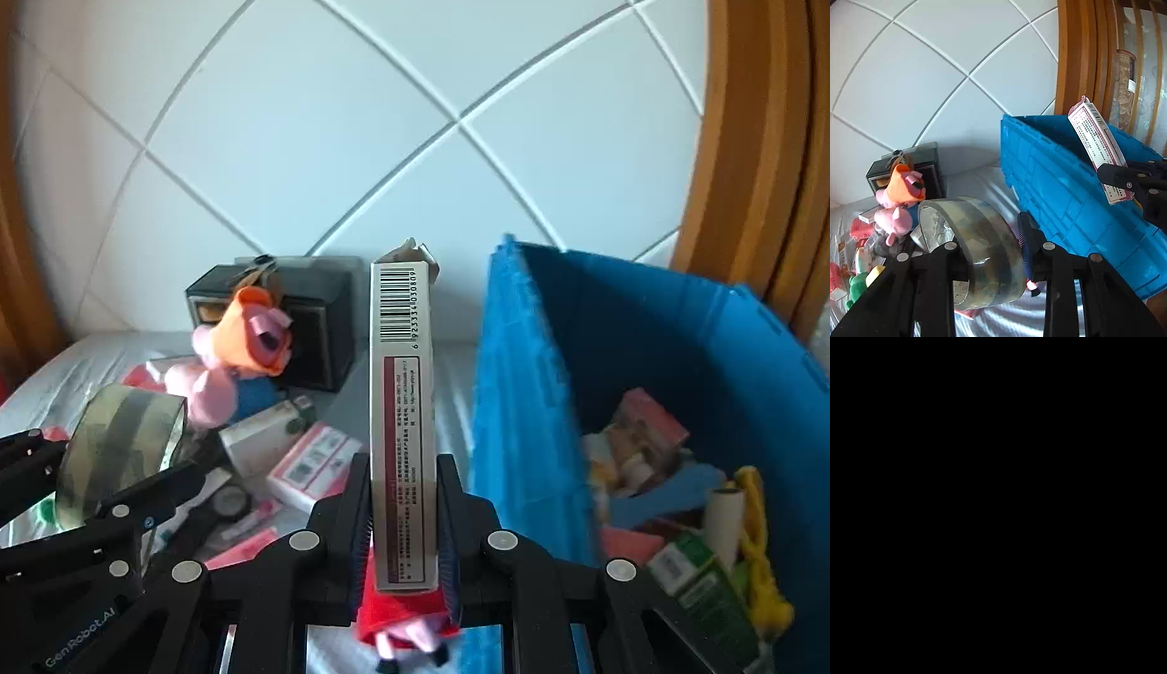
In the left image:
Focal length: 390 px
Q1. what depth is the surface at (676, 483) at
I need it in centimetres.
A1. The camera is 36.3 centimetres from the surface at (676, 483).

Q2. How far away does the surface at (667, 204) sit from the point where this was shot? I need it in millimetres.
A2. I'd estimate 638 millimetres.

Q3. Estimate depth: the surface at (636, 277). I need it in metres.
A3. 0.456 metres from the camera.

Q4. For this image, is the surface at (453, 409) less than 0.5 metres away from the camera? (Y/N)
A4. N.

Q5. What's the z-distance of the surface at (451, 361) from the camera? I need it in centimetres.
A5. Its depth is about 76.4 centimetres.

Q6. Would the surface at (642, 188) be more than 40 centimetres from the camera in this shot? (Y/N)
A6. Y.

